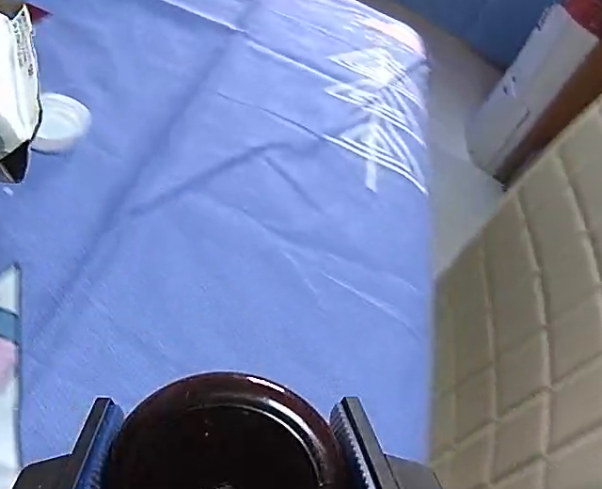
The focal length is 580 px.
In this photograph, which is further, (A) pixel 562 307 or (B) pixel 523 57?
(B) pixel 523 57

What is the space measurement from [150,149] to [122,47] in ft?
0.350

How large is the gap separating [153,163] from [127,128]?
0.031m

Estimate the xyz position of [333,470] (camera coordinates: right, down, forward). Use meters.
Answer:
(0.006, 0.038, 0.094)

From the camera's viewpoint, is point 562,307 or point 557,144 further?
point 557,144

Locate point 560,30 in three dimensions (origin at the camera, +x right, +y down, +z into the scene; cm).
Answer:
(89.3, -72.4, 174.2)

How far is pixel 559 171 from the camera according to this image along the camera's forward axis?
509 mm

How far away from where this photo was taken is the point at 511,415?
42.9cm

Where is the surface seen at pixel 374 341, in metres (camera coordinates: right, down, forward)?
(0.038, 0.048, 0.289)

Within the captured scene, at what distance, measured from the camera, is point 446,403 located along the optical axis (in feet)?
1.753

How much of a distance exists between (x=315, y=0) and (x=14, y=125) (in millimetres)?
487

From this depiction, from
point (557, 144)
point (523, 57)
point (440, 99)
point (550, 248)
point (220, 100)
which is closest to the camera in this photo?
point (220, 100)

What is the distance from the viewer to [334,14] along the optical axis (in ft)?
1.774

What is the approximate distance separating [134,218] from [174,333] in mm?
65

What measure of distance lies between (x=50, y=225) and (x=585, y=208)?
0.419m

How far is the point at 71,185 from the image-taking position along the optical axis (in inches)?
10.77

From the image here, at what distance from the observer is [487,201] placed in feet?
6.433

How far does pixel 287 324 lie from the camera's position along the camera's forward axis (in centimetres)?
27.3

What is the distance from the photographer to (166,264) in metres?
0.266

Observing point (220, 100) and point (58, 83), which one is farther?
point (220, 100)

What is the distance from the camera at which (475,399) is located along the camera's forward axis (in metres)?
0.491

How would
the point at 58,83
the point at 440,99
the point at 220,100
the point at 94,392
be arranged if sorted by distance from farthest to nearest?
the point at 440,99 → the point at 220,100 → the point at 58,83 → the point at 94,392

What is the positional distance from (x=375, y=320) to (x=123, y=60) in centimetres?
23.0
